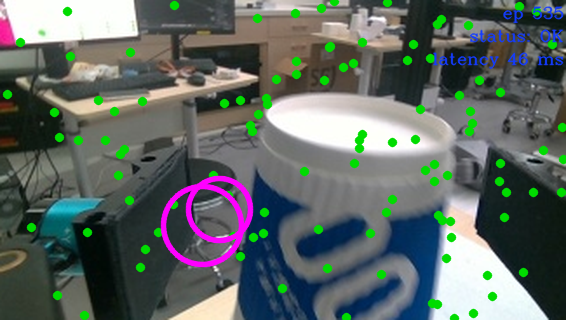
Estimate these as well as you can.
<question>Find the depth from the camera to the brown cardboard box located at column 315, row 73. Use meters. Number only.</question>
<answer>2.55</answer>
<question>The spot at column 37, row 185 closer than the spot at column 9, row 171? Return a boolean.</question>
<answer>False</answer>
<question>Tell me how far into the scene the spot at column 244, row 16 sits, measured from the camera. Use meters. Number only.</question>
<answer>2.65</answer>
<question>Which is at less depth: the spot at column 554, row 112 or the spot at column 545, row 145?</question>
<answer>spot at column 545, row 145</answer>
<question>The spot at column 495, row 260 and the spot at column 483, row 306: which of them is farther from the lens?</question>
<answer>spot at column 495, row 260</answer>
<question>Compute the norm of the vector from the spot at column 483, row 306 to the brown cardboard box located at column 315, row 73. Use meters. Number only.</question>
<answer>2.17</answer>
